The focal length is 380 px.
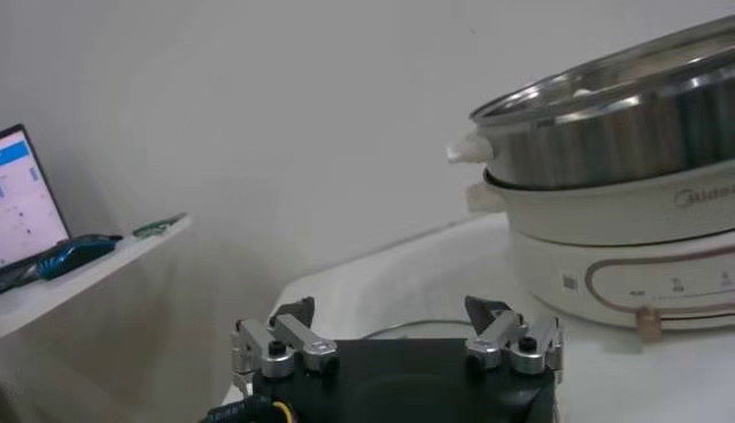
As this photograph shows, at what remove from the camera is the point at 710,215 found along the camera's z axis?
0.270m

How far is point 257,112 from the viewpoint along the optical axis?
724 mm

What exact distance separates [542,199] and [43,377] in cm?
123.7

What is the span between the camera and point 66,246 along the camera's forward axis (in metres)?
0.536

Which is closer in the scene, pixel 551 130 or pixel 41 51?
pixel 551 130

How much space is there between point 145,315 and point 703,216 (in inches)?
39.43

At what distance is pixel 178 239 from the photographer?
0.817 meters

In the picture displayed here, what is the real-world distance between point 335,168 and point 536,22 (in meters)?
0.432

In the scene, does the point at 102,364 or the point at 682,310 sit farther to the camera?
the point at 102,364

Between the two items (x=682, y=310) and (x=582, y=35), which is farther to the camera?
(x=582, y=35)

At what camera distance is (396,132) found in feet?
2.332

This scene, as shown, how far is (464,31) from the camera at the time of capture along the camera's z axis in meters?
0.650

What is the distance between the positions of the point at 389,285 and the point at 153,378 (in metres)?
0.711

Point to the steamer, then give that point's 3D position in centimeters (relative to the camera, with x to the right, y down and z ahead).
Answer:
(620, 127), at (18.2, -6.5, 27.0)

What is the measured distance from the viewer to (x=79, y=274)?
18.37 inches

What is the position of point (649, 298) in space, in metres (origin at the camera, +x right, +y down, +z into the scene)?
(0.228, 0.065, 0.304)

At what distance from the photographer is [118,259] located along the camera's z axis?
51.0 cm

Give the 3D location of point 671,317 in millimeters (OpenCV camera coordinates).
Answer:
(245, 81, 303)

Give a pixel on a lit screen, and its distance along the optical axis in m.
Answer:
(23, 195), 0.723 m
